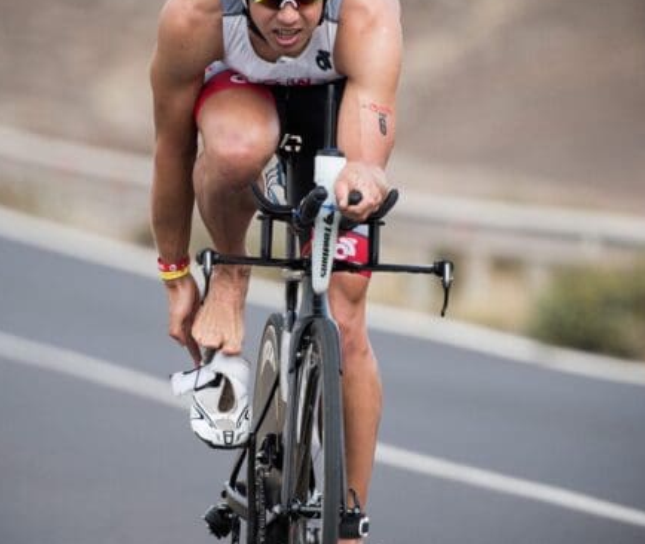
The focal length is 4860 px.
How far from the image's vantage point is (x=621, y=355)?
137ft

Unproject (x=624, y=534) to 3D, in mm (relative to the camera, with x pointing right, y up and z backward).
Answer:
(1354, -1175, -21764)

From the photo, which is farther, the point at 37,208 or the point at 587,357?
the point at 37,208

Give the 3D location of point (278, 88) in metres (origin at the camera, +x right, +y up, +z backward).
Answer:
(-0.13, 0.55, -14.62)

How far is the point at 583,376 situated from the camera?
3661 cm

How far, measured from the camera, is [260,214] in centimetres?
1429

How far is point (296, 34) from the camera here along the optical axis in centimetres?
1372

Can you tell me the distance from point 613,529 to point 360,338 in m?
7.92

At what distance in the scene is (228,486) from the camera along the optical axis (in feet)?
51.2

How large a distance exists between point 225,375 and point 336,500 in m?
3.01

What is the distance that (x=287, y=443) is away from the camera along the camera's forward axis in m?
13.7

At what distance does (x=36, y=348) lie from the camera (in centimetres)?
3742

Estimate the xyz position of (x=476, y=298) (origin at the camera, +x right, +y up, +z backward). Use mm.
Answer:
(1478, -250, -46672)

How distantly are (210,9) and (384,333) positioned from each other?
90.1 feet

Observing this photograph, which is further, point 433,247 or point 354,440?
point 433,247

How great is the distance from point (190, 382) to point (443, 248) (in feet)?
116

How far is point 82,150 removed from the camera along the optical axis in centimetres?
6269

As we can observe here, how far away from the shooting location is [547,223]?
4743cm

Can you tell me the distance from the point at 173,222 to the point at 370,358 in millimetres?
1554

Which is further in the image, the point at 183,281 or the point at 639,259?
the point at 639,259

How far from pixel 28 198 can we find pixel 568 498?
120 ft

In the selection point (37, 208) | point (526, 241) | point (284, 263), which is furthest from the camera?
point (37, 208)

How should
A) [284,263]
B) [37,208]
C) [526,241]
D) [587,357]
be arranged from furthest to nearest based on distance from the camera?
[37,208], [526,241], [587,357], [284,263]
